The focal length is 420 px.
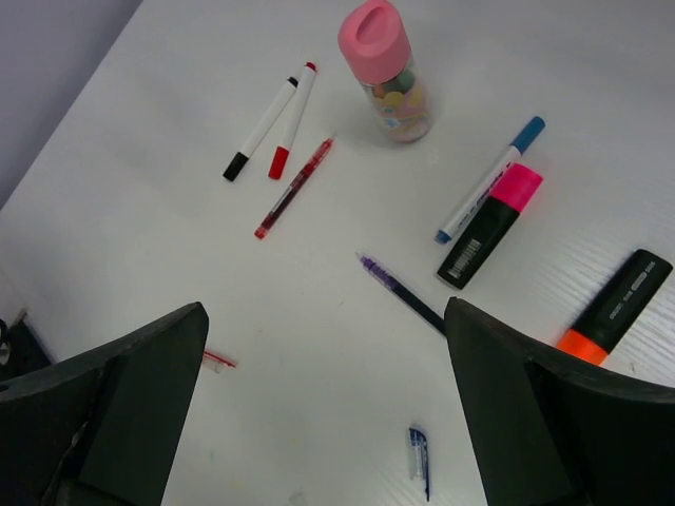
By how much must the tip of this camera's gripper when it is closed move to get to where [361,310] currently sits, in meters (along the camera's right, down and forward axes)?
(0.023, 0.026, 0.202)

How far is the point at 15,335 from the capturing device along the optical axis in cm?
48.7

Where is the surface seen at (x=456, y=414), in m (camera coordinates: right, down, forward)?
(0.087, 0.118, 0.308)

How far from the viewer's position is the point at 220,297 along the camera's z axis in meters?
0.404

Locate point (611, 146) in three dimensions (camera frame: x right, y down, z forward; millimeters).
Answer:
(204, -83, 310)

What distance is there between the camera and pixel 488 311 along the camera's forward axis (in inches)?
12.42

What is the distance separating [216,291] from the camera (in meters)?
0.408

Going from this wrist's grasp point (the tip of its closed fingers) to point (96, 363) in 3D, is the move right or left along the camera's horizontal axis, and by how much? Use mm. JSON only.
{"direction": "left", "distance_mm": 48}

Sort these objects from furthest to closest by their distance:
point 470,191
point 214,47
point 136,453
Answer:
1. point 214,47
2. point 470,191
3. point 136,453

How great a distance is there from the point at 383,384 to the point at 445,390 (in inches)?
1.91

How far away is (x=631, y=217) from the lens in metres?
0.295

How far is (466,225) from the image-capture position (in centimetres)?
33.5

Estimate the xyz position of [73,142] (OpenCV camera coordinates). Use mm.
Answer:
(-346, -147, 536)

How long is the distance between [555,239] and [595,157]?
0.070 m

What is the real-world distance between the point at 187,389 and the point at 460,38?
0.375 m

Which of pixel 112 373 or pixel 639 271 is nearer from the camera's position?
pixel 112 373

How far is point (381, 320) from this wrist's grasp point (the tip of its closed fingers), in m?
0.201

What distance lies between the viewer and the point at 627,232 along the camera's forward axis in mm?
294

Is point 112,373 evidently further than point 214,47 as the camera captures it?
No

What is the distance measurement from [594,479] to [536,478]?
0.063ft

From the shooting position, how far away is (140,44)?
0.528 metres

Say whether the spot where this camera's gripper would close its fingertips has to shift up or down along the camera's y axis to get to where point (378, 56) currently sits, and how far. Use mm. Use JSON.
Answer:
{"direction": "up", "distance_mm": 145}

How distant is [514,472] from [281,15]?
49.2 cm

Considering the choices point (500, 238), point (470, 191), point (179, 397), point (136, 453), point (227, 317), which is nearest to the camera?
point (136, 453)

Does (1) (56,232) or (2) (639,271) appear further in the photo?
(1) (56,232)

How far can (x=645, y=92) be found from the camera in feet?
1.016

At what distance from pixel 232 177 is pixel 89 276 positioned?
0.700 feet
